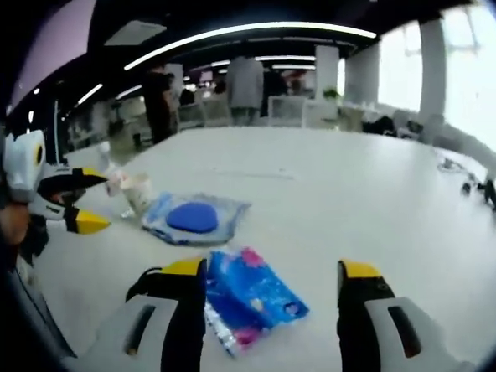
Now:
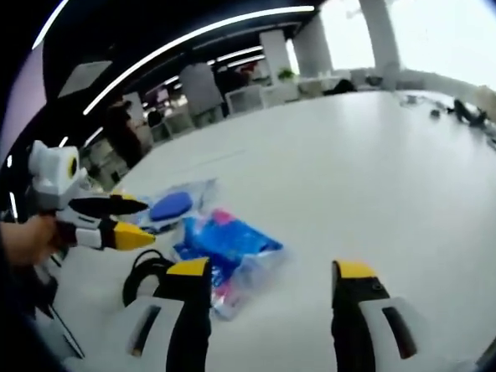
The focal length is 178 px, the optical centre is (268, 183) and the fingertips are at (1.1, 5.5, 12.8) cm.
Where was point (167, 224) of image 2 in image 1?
[186, 239]
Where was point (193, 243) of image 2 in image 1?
[218, 281]
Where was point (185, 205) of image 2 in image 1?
[211, 225]
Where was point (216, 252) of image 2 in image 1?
[241, 300]
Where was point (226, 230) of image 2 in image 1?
[253, 275]
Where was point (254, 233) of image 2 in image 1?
[280, 285]
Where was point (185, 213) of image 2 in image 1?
[209, 234]
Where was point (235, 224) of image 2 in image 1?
[263, 269]
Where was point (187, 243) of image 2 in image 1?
[211, 279]
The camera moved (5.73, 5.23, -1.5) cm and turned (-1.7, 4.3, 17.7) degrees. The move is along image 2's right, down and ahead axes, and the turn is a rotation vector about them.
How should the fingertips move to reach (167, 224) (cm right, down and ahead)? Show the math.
Same point in image 1: (186, 239)
Lens distortion: too large to triangulate
Depth ≈ 26.8 cm
Right of the camera ≈ -17.8 cm
Down from the camera ≈ 7.3 cm
Offset = (right, down, depth) − fingertips = (-17.8, 7.3, 26.8) − (1.1, 5.5, 12.8) = (-18.9, 1.8, 14.0) cm
Between the fingers? no
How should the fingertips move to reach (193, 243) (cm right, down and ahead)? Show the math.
Same point in image 1: (218, 281)
Lens distortion: too large to triangulate
Depth ≈ 20.1 cm
Right of the camera ≈ -9.6 cm
Down from the camera ≈ 7.6 cm
Offset = (right, down, depth) − fingertips = (-9.6, 7.6, 20.1) − (1.1, 5.5, 12.8) = (-10.7, 2.1, 7.3) cm
Between the fingers? no
